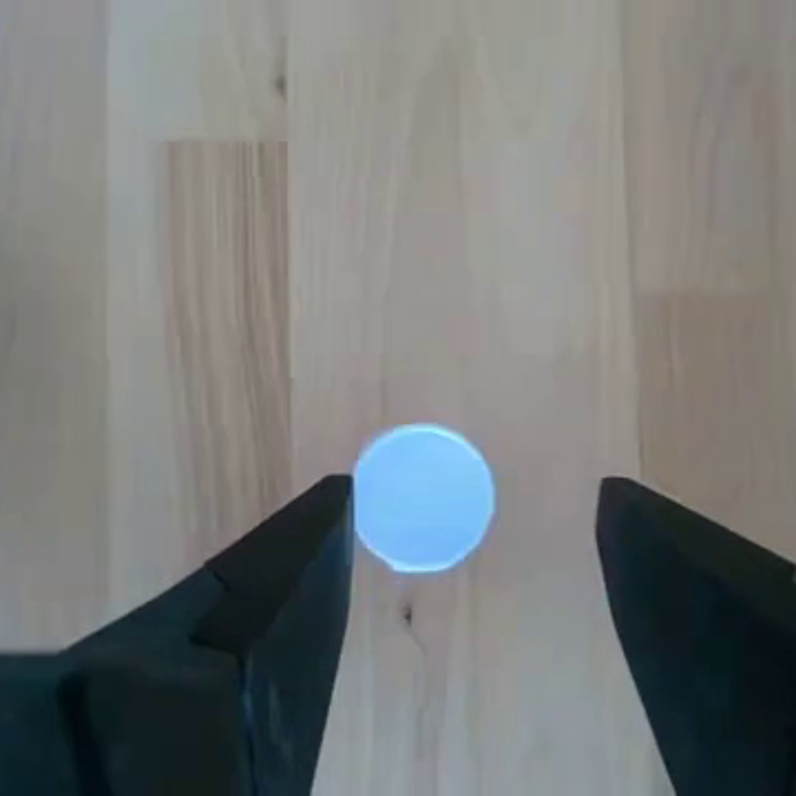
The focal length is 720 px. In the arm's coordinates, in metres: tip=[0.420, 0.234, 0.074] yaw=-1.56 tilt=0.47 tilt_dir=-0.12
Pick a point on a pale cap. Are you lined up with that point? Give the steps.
Pale cap: pixel (423, 498)
Spot straight below the gripper: (459, 510)
Gap right in the image ~ -0.006 m
Gap up in the image ~ 0.002 m
Image right, in the arm's axes = (cos(yaw), sin(yaw)) = (cos(-1.56), sin(-1.56)) = (0.011, -1.000)
Image up, in the arm's axes = (-sin(yaw), cos(yaw)) = (1.000, 0.011)
Move = gap right * image right + gap up * image up = -0.006 * (0.011, -1.000) + 0.002 * (1.000, 0.011) = (0.002, 0.006) m
Goal = tip + move = (0.420, 0.234) + (0.002, 0.006) = (0.422, 0.240) m
Length of the move = sqrt(0.002**2 + 0.006**2) = 0.006 m
Lined up (within 0.02 m)? 0.006 < 0.02, so yes
